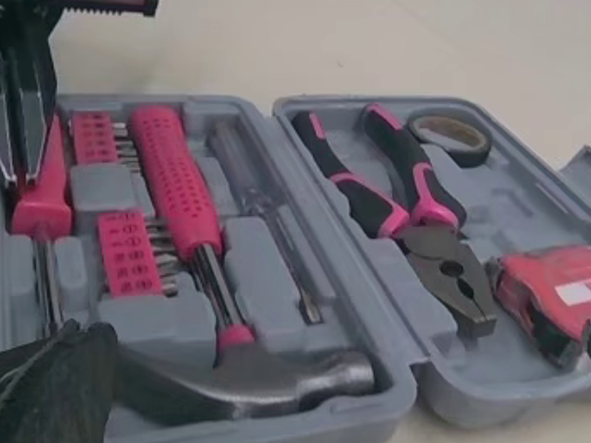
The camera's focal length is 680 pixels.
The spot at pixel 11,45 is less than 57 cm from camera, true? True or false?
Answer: True
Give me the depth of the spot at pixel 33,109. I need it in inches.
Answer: 9.6 in
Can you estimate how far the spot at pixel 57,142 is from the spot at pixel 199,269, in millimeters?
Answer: 86 mm
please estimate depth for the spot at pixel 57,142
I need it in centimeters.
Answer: 27.2 cm
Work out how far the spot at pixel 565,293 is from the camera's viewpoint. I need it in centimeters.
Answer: 23.6 cm
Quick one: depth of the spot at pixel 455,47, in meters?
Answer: 0.511 m
